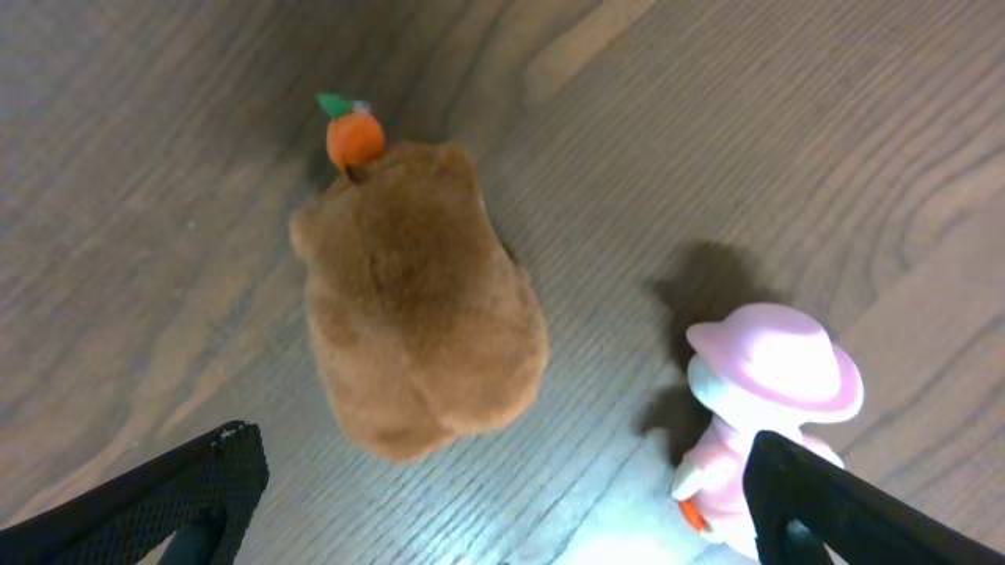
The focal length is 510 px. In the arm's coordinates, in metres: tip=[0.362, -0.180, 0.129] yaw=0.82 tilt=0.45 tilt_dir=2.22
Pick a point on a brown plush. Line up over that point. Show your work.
Brown plush: pixel (427, 327)
Spot straight below the gripper: (482, 398)
Offset right in the image ≈ -0.016 m
Offset up in the image ≈ 0.022 m
Image right, in the arm's axes = (cos(yaw), sin(yaw)) = (cos(0.82), sin(0.82)) = (0.682, 0.731)
Image up, in the arm's axes = (-sin(yaw), cos(yaw)) = (-0.731, 0.682)
Move = offset right × image right + offset up × image up = -0.016 × (0.682, 0.731) + 0.022 × (-0.731, 0.682) = (-0.027, 0.003) m
Goal = tip + move = (0.362, -0.180) + (-0.027, 0.003) = (0.335, -0.177) m
Distance to move = √((-0.027)² + 0.003²) = 0.027 m
Lined up before the move (within 0.02 m)? 0.027 ≥ 0.02, so no
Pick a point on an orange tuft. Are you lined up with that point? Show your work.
Orange tuft: pixel (354, 140)
Spot straight below the gripper: (482, 398)
Offset right in the image ≈ -0.045 m
Offset up in the image ≈ 0.085 m
Image right, in the arm's axes = (cos(yaw), sin(yaw)) = (cos(0.82), sin(0.82)) = (0.682, 0.731)
Image up, in the arm's axes = (-sin(yaw), cos(yaw)) = (-0.731, 0.682)
Move = offset right × image right + offset up × image up = -0.045 × (0.682, 0.731) + 0.085 × (-0.731, 0.682) = (-0.093, 0.025) m
Goal = tip + move = (0.362, -0.180) + (-0.093, 0.025) = (0.269, -0.155) m
Distance to move = √((-0.093)² + 0.025²) = 0.096 m
Lined up (within 0.02 m)? 0.096 ≥ 0.02, so no
